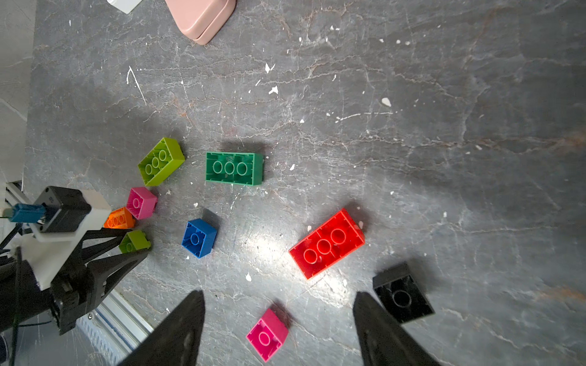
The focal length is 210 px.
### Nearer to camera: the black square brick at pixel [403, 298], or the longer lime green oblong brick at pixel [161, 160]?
Between the black square brick at pixel [403, 298] and the longer lime green oblong brick at pixel [161, 160], the one closer to the camera is the black square brick.

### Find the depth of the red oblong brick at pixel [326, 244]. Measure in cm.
The estimated depth of the red oblong brick at pixel [326, 244] from the camera is 19.3 cm.

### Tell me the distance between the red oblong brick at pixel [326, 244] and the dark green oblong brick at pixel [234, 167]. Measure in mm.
The distance from the red oblong brick at pixel [326, 244] to the dark green oblong brick at pixel [234, 167] is 120 mm.

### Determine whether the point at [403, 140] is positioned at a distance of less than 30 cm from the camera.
yes

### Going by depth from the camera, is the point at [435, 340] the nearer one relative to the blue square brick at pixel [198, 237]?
yes

